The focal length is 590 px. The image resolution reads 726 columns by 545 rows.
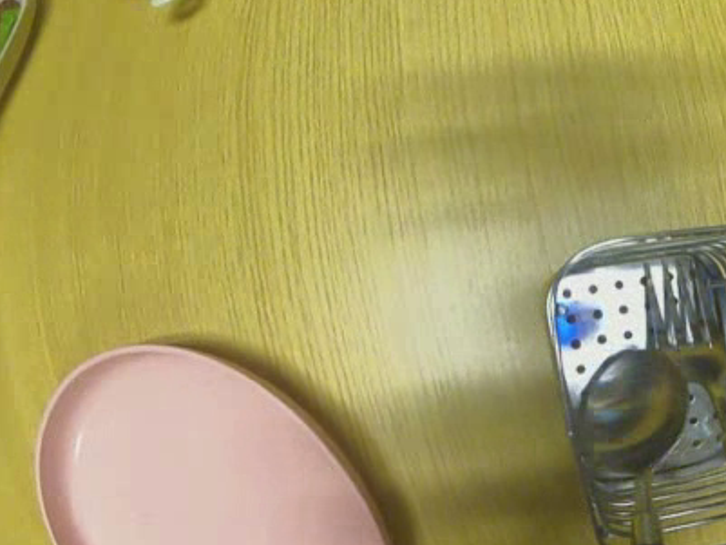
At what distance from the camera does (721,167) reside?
0.747 feet

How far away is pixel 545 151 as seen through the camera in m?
0.251

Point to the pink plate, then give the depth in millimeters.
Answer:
(214, 522), 278 millimeters

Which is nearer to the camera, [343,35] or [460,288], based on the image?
[460,288]

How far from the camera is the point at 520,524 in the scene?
23.8 centimetres

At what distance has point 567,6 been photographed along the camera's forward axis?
256 mm

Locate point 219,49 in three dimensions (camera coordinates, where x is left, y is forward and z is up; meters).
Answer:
(0.095, 0.307, 0.138)

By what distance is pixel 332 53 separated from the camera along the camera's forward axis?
0.938 feet

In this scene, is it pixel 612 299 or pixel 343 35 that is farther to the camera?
pixel 343 35

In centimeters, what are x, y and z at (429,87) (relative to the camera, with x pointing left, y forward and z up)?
(-2.4, 26.9, 9.8)

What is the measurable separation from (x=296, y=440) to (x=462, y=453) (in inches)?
3.02

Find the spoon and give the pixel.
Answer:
(634, 413)

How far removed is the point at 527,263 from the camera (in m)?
0.248

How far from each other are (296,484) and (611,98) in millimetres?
246

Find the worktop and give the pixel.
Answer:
(507, 102)

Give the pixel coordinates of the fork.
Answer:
[710, 382]

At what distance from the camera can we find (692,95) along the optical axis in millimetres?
235

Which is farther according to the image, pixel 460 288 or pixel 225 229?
pixel 225 229

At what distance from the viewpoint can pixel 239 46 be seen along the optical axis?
30.3 cm

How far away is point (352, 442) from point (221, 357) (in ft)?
0.261

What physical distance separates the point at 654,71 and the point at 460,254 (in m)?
0.132
